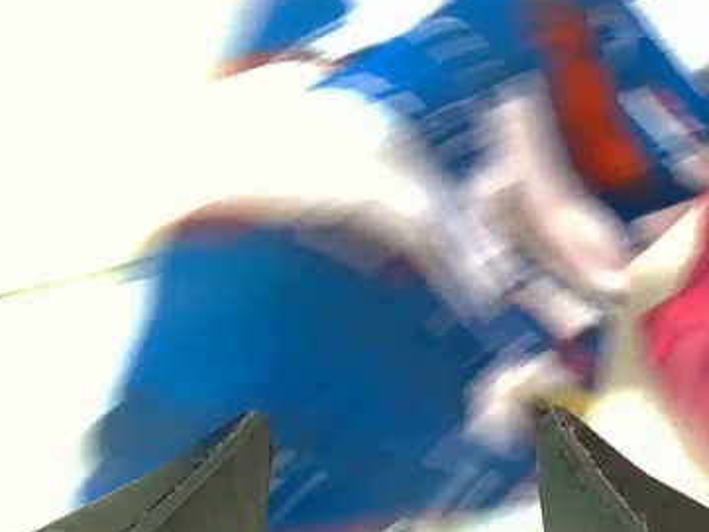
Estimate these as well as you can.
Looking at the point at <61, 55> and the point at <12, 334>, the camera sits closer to the point at <61, 55>.
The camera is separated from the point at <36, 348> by 0.619 meters.
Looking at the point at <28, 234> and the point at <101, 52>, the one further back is the point at <28, 234>.
